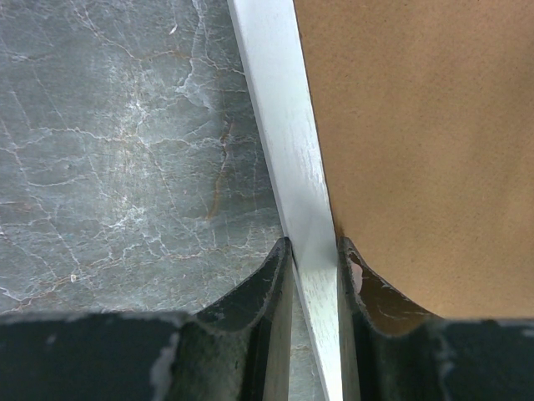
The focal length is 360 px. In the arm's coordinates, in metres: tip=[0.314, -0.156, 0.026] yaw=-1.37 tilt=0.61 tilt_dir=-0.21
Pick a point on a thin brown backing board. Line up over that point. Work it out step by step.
Thin brown backing board: at (490, 102)
Where the gripper would land: (310, 237)
Error right in the picture: about 0.076 m
Error up in the picture: about 0.056 m
Picture right, in the arm's axes = (cos(yaw), sin(yaw)) = (cos(-1.37), sin(-1.37)) = (0.199, -0.980)
Picture up, in the arm's axes = (-sin(yaw), cos(yaw)) = (0.980, 0.199)
Move = error right * picture right + error up * picture up = 0.076 * (0.199, -0.980) + 0.056 * (0.980, 0.199) = (0.070, -0.063) m
New position = tip + move = (0.314, -0.156) + (0.070, -0.063) = (0.384, -0.219) m
Length of the move = sqrt(0.070^2 + (-0.063)^2) = 0.094 m
Already lined up (within 0.02 m)? 0.094 >= 0.02, so no
